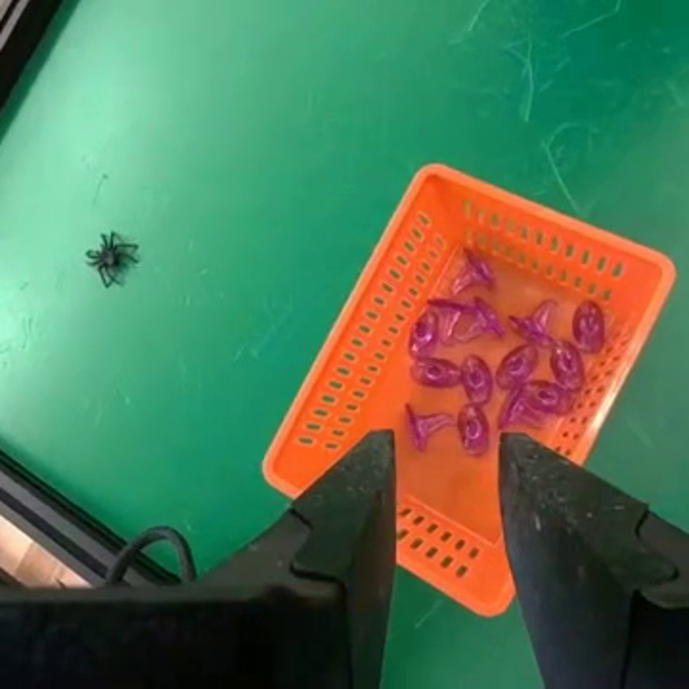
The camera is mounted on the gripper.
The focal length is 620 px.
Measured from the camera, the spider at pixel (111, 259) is 37 cm away.
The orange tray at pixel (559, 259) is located 18 cm from the end effector's fingertips.
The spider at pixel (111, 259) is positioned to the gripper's left.
